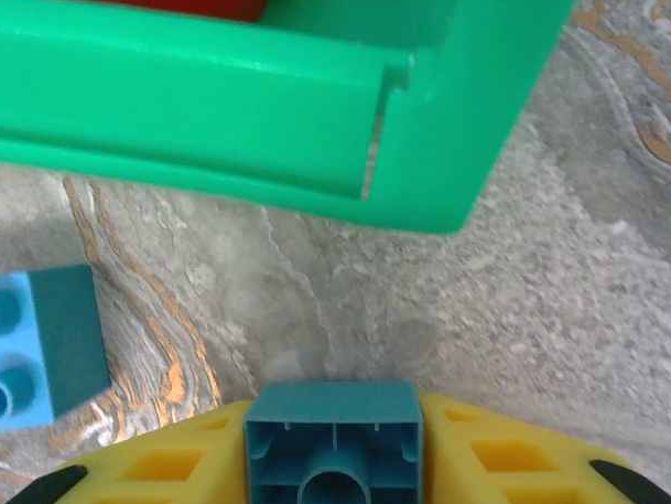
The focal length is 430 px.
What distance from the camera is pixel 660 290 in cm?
9.1

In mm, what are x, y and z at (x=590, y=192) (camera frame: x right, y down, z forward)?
(54, -13, 91)

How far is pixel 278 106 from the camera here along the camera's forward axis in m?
0.054

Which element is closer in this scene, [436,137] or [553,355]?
[436,137]

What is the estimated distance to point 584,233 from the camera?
9.2 cm

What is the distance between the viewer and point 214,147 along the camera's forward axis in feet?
0.198

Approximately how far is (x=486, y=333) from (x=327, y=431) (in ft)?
0.132

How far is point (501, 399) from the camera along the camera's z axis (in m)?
0.095

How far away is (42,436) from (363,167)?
0.353 ft

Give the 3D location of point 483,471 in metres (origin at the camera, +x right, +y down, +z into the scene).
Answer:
(0.021, 0.031, 0.061)

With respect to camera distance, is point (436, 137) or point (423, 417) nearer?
point (436, 137)

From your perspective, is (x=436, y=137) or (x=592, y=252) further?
(x=592, y=252)

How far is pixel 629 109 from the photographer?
9.0cm

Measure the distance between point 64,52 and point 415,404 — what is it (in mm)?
78

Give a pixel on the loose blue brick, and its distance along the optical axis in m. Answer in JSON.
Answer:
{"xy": [33, 349], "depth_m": 0.083}

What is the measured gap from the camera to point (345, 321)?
97mm

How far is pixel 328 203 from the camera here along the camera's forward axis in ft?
0.211
